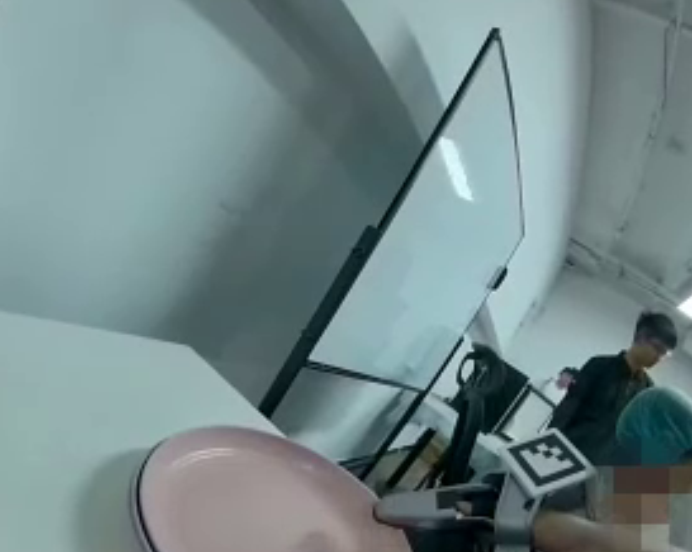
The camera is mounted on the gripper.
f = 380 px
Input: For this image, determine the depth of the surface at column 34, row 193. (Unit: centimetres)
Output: I'd say 52.4 cm.
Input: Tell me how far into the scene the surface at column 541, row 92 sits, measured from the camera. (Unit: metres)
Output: 1.834 m, roughly.
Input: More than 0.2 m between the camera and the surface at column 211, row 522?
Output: yes
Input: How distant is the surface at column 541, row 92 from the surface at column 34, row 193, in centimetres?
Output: I'd say 208.4 cm.
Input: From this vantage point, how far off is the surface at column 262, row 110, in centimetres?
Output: Depth: 85.2 cm.
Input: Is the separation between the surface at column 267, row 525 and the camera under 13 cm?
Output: no
